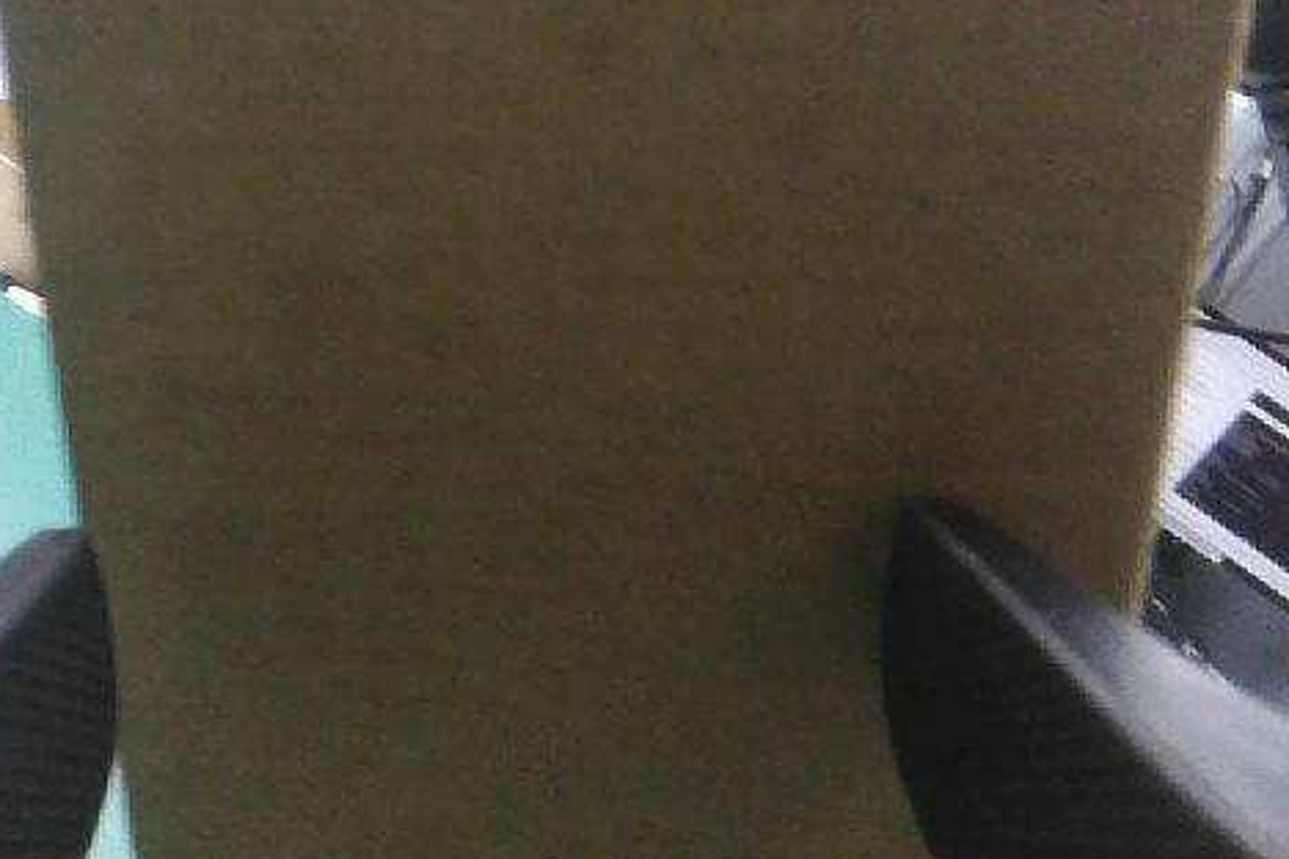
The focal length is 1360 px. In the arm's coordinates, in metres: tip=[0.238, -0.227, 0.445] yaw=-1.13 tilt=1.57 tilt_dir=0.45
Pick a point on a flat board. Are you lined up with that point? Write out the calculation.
Flat board: pixel (634, 271)
Going straight down, the gripper lands at: (503, 614)
Gap right in the picture: about -0.007 m (measured parallel to the ground, though from here the point appears right of the landing spot)
Gap up in the picture: about 0.003 m
Picture right, in the arm's axes = (cos(yaw), sin(yaw)) = (cos(-1.13), sin(-1.13)) = (0.427, -0.904)
Picture up, in the arm's axes = (-sin(yaw), cos(yaw)) = (0.904, 0.427)
Move = gap right * picture right + gap up * picture up = -0.007 * (0.427, -0.904) + 0.003 * (0.904, 0.427) = (0.000, 0.008) m
Goal = tip + move = (0.238, -0.227) + (0.000, 0.008) = (0.238, -0.219) m
Distance to move = sqrt(0.000^2 + 0.008^2) = 0.008 m
Lined up (within 0.02 m)? 0.008 < 0.02, so yes
